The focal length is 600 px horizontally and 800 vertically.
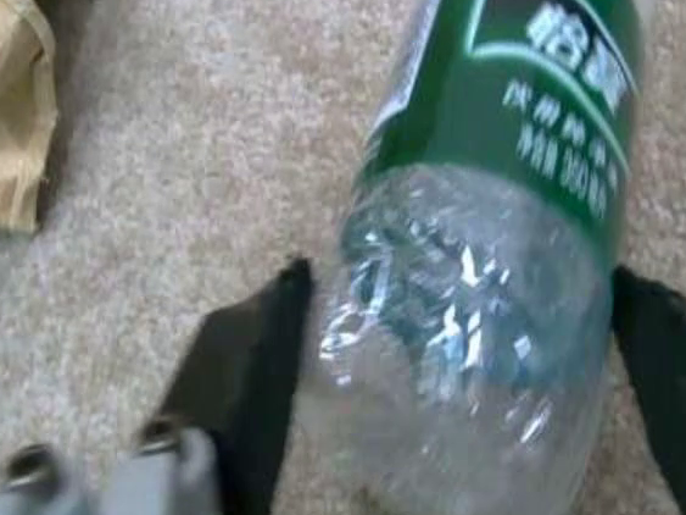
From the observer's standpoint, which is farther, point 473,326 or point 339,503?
point 339,503

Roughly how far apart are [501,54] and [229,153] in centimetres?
12.3

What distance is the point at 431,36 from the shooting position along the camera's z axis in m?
0.127

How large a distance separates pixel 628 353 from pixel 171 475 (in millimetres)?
89

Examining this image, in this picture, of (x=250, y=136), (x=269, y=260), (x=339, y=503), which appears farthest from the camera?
(x=250, y=136)

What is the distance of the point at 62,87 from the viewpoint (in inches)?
10.23

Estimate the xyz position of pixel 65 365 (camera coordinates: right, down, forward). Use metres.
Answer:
(-0.089, 0.027, 0.203)

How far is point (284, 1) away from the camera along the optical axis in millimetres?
239

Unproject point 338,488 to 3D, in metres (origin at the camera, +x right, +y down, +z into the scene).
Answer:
(-0.001, 0.047, 0.158)

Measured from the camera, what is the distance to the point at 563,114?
114 mm

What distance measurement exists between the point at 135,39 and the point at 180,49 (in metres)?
0.024

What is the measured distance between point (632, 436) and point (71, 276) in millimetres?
185

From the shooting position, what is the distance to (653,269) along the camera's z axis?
15.1cm

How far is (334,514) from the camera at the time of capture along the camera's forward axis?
15.6 centimetres

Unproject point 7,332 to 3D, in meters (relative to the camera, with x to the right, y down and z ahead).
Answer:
(-0.114, 0.020, 0.217)

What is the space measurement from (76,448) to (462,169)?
5.56 inches

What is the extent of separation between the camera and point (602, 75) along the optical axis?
0.120 meters

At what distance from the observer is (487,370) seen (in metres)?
0.103

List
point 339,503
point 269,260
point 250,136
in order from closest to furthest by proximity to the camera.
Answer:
point 339,503, point 269,260, point 250,136

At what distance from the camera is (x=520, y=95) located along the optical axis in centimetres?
11.4

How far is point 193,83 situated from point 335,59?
57 millimetres

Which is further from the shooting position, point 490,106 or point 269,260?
point 269,260

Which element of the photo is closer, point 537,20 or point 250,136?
point 537,20
